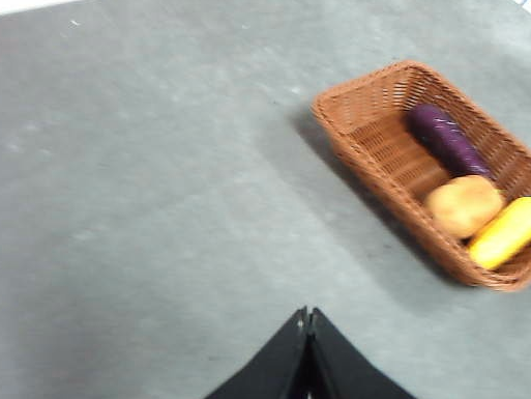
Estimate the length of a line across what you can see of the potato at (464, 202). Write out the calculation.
True size ≈ 6.1 cm
Edge pixels: (448, 182), (483, 226)
Size in pixels = √((483 - 448)² + (226 - 182)²) = 56 px
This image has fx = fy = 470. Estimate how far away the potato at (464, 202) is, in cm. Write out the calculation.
Distance from the camera = focal length · true size / size in pixels = 470 · 6.1 / 56 = 51.2 cm
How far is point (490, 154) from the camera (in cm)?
57.0
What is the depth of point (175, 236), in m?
0.467
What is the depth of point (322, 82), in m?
0.659
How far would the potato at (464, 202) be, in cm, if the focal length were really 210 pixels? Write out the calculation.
Distance from the camera = focal length · true size / size in pixels = 210 · 6.1 / 56 = 22.9 cm
